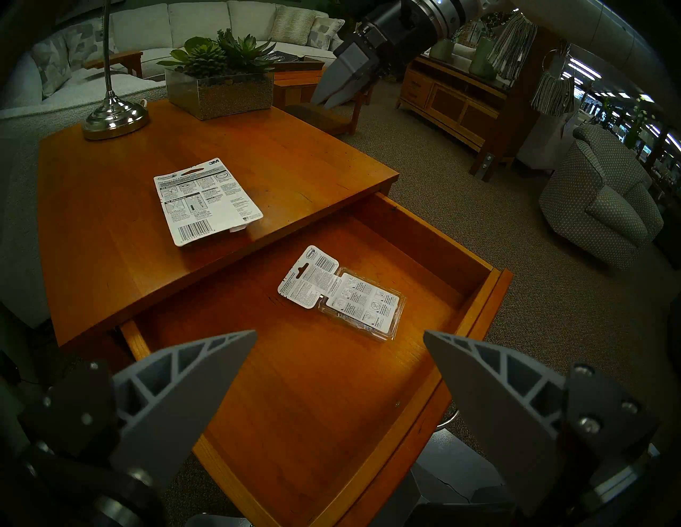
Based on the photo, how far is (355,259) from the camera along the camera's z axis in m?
0.464

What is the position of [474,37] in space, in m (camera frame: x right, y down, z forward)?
(1.574, -2.668, 2.480)

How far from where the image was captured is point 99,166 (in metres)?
0.351

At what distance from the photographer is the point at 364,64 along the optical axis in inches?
9.67

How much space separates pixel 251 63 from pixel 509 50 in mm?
1929

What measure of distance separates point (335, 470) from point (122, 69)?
7.701 ft

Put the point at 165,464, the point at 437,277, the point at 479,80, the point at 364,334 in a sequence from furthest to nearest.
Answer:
1. the point at 479,80
2. the point at 437,277
3. the point at 364,334
4. the point at 165,464

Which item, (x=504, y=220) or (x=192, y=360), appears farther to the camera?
(x=504, y=220)

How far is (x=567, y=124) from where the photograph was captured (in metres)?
1.923

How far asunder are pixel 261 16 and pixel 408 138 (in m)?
2.156

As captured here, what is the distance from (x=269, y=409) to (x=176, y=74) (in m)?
0.692

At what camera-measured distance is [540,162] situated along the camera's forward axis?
2285mm

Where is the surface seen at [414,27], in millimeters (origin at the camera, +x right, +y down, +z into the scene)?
(83, -266, 244)

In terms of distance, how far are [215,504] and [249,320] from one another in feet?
1.918

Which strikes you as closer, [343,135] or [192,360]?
[192,360]

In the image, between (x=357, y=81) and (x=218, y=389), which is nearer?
(x=218, y=389)

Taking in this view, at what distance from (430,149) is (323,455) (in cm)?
264.1

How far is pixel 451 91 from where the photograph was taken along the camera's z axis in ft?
8.080

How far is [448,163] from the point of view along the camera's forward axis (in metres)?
2.231

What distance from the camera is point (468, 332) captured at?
305mm

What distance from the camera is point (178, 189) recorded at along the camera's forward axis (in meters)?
0.313

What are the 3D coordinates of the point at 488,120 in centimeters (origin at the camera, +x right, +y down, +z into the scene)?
(139.5, -135.9, 221.7)

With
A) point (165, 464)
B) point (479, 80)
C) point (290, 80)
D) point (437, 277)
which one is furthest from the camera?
point (479, 80)
